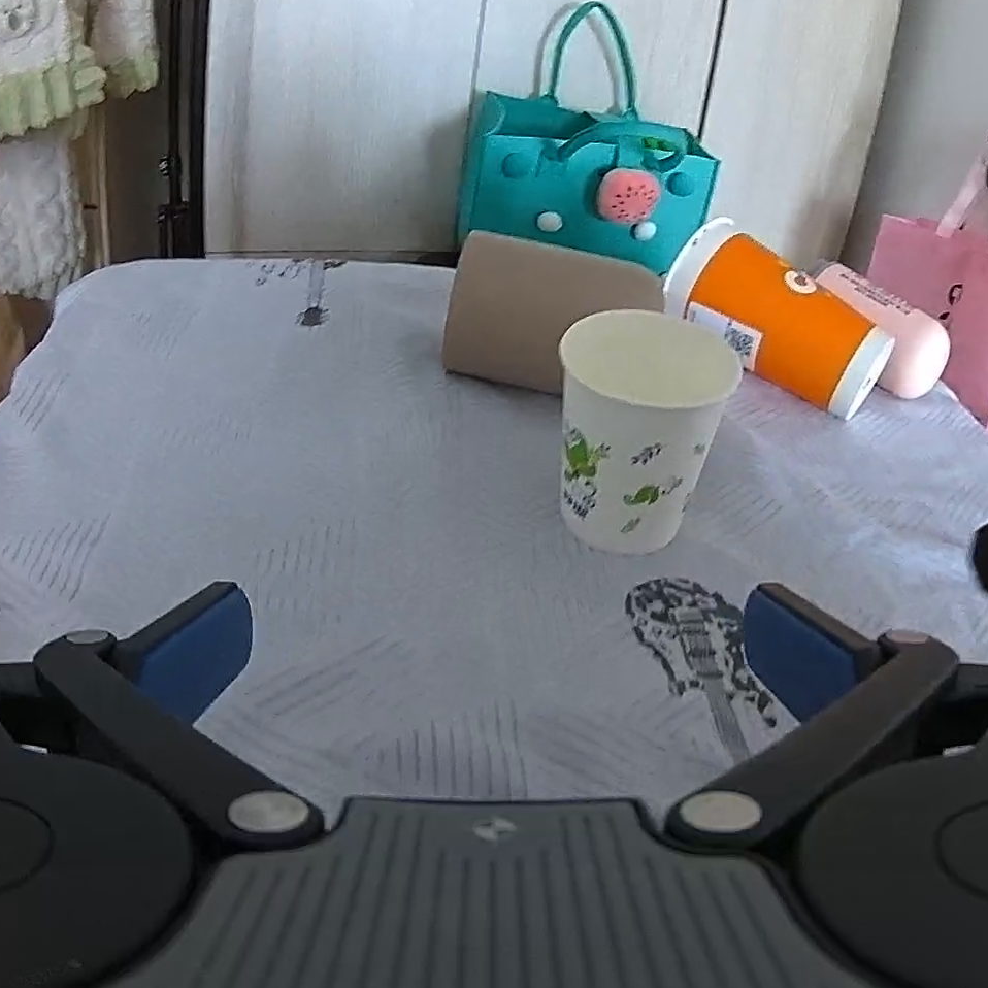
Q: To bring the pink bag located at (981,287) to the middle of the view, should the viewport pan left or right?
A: Right
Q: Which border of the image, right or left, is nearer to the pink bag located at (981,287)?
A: Right
